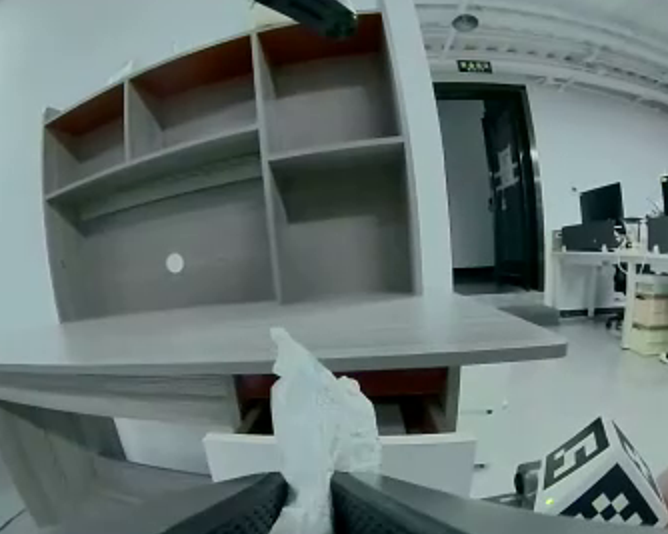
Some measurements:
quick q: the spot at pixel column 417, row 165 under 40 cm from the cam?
no
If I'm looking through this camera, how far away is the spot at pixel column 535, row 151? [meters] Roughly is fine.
3.22 m
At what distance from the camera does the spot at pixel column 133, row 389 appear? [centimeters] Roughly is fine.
29 cm
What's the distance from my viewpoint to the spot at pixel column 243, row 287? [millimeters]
710 mm
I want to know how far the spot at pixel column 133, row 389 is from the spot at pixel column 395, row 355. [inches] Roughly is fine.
12 in
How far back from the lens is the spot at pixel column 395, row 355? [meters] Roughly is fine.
0.22 m
